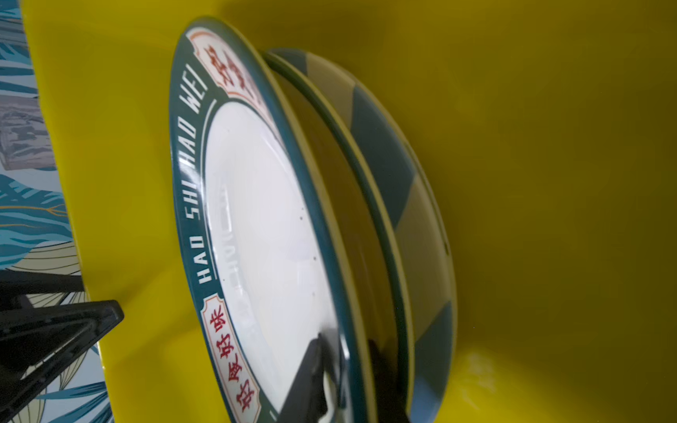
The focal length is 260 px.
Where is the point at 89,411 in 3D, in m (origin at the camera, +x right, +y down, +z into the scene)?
(-0.528, 0.396, 0.582)

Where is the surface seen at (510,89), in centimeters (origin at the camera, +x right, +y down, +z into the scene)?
(4.5, -3.0, 6.8)

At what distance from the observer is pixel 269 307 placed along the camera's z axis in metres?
0.155

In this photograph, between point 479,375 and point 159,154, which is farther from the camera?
point 159,154

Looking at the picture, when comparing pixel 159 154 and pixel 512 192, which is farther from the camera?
pixel 159 154

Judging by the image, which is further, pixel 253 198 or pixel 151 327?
pixel 151 327

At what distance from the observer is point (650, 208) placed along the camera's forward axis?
58 millimetres

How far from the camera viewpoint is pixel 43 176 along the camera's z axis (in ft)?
1.910

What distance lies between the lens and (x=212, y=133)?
143mm

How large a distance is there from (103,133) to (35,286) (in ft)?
0.357

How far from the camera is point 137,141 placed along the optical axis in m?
0.179

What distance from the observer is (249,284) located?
0.173 metres

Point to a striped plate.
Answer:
[382, 141]

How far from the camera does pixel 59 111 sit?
15.3 cm

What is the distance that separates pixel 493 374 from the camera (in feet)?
0.328

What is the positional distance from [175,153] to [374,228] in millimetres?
163

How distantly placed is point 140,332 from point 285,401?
0.609ft

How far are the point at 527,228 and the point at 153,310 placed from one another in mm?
239
